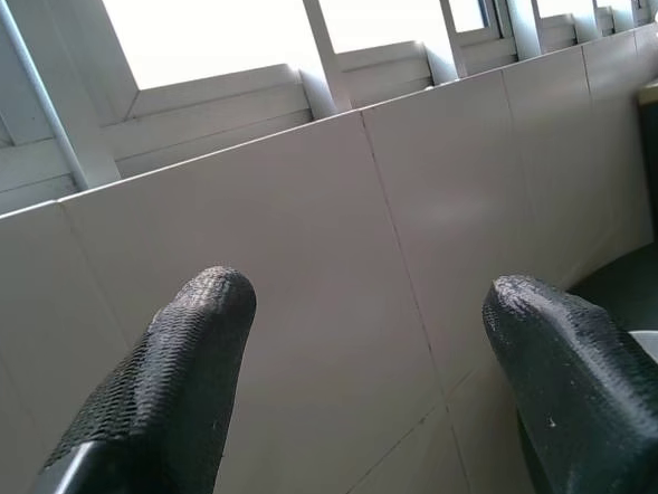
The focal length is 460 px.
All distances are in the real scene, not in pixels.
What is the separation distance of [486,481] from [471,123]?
1.098 feet

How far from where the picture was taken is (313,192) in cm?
29.4

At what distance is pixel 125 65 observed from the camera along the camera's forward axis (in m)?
0.304

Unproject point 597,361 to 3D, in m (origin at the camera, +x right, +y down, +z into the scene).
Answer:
(0.038, 0.016, 0.062)

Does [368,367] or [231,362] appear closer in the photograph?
[231,362]

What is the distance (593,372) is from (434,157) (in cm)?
32.5

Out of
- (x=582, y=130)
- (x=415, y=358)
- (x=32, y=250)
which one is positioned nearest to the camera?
(x=32, y=250)

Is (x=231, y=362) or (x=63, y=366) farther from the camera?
(x=63, y=366)

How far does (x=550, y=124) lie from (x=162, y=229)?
0.444m

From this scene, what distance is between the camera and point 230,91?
0.351m

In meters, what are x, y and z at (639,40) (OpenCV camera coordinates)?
(0.481, -0.320, 0.676)

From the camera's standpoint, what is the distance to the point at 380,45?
476mm

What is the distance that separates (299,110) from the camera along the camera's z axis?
39.0 cm

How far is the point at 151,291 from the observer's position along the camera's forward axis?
23.0cm

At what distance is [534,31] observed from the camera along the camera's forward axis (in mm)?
593

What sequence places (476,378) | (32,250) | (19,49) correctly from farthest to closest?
(476,378) → (19,49) → (32,250)

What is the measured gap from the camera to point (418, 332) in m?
0.360

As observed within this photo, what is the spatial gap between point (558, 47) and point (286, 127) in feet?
1.799

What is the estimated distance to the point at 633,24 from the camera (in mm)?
820

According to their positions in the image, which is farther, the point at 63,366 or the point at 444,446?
the point at 444,446

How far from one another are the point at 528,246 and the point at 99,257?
0.405 meters

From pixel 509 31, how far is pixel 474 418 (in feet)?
1.672

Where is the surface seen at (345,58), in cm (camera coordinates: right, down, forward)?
(1.6, -18.0, 42.8)
